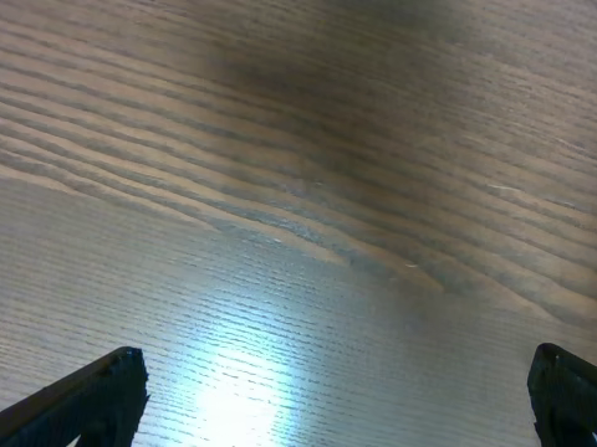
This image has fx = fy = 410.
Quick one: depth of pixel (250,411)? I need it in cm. 24.0 cm
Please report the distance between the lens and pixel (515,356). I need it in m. 0.242 m
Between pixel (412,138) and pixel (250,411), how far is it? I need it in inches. 7.4 in
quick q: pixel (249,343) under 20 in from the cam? Yes
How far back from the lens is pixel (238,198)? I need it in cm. 23.5 cm
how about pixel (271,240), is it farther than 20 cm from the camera Yes
